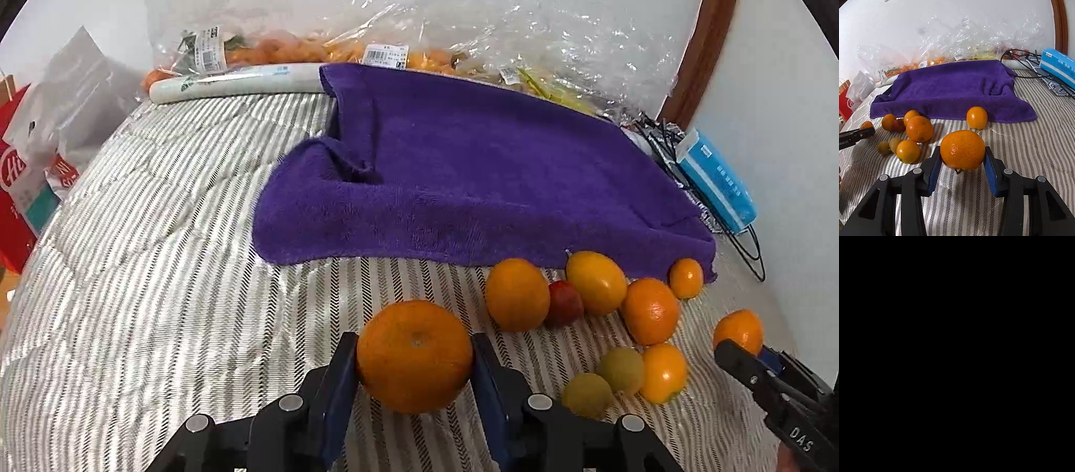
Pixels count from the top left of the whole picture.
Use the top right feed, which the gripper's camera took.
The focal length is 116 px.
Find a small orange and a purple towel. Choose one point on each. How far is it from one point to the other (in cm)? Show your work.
Small orange: at (977, 117), depth: about 15.9 cm
Purple towel: at (953, 91), depth: about 25.9 cm
Difference in the image plane: about 7.4 cm
Depth difference = 25.9 - 15.9 = 10.0 cm
Total distance = sqrt(difference in the image plane^2 + depth difference^2) = sqrt(7.4^2 + 10.0^2) = 12.4 cm
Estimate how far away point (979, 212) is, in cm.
9.0
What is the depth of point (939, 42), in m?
0.399
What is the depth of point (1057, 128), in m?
0.143
